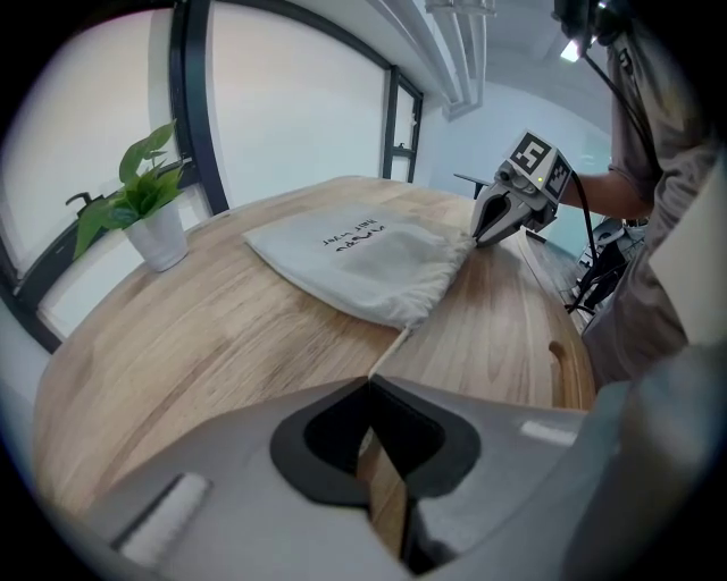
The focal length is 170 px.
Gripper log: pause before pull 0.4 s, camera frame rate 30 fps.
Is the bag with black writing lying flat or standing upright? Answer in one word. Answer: flat
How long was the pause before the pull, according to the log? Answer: 0.4 s
how far is it the thin beige drawstring at (390, 353) to the spot at pixel (474, 186)
Answer in a sentence. Answer: The 3D distance between the thin beige drawstring at (390, 353) and the spot at pixel (474, 186) comes to 2674 millimetres.
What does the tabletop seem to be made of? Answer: The tabletop seems to be made of wood.
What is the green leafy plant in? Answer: a white pot
